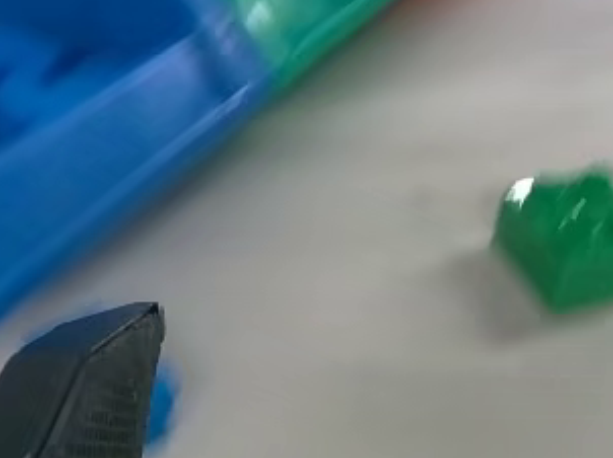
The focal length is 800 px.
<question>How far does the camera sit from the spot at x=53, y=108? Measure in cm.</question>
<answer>About 21.6 centimetres.</answer>
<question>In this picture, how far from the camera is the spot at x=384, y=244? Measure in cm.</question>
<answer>About 22.7 centimetres.</answer>
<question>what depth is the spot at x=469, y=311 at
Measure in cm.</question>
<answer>About 20.7 centimetres.</answer>
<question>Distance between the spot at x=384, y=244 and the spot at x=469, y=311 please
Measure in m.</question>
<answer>About 0.033 metres.</answer>
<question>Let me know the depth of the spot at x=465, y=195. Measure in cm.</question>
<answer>About 24.3 centimetres.</answer>
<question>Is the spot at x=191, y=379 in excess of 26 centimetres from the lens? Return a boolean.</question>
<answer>False</answer>
